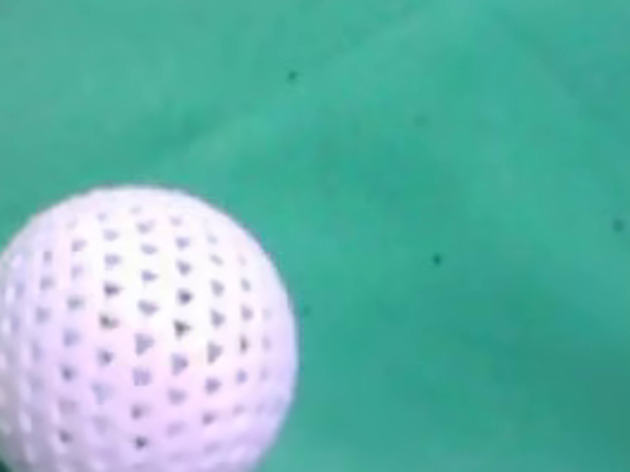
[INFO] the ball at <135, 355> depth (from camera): 12.9 centimetres.
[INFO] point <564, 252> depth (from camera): 17.5 centimetres.
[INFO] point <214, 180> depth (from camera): 16.9 centimetres.
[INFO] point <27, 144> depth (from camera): 16.6 centimetres.
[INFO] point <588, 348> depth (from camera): 17.7 centimetres.
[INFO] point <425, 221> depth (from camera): 17.3 centimetres.
